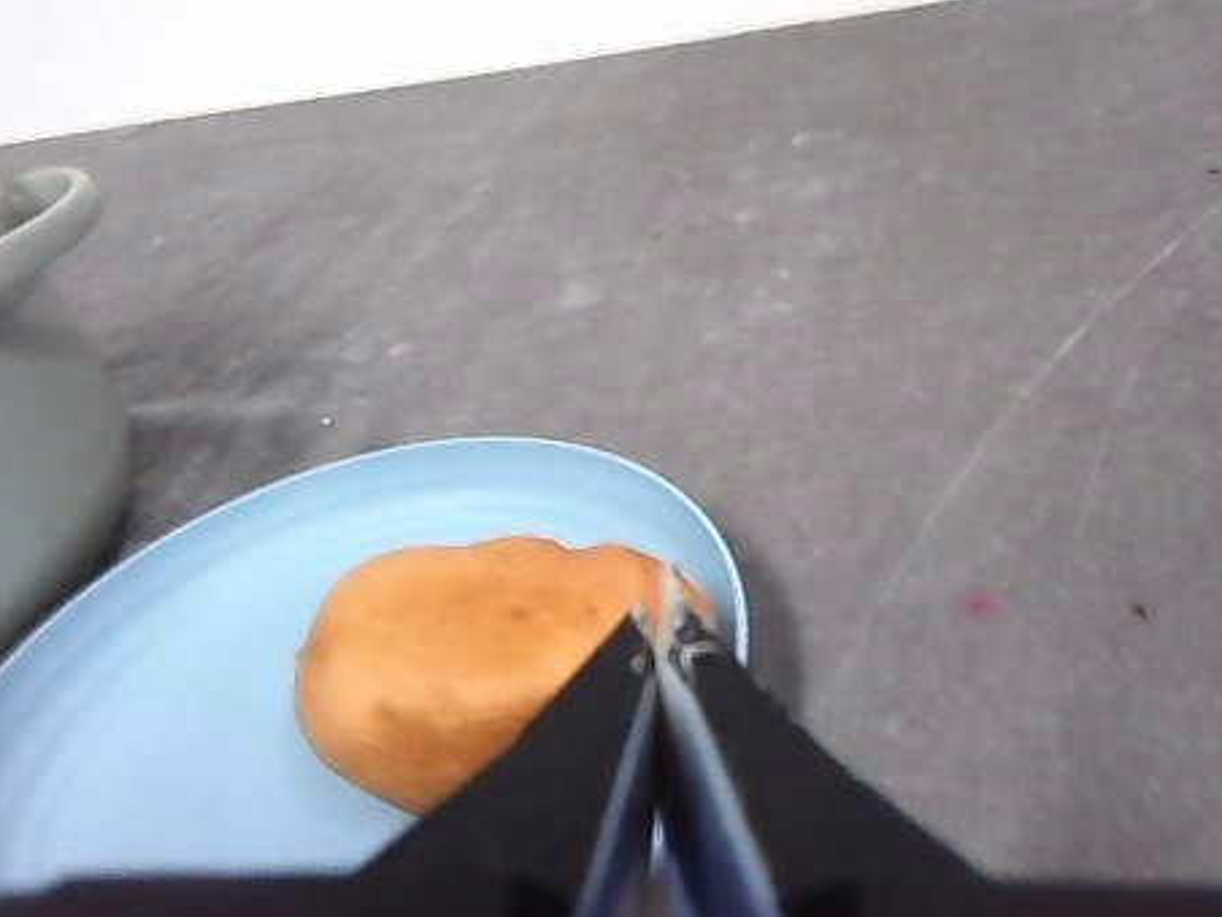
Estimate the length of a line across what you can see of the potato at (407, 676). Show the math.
Physical size ≈ 6.9 cm
Endpoints: (317, 756), (561, 542)
Apparent size = √((561 − 317)² + (756 − 542)²) = 325 px
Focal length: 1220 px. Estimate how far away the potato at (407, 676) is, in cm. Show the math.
Distance = focal length × physical size ÷ apparent size = 1220 × 6.9 ÷ 325 = 25.9 cm
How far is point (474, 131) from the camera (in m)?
0.70
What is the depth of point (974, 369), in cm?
39.2
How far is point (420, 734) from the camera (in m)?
0.25
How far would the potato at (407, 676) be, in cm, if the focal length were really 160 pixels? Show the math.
Distance = focal length × physical size ÷ apparent size = 160 × 6.9 ÷ 325 = 3.4 cm
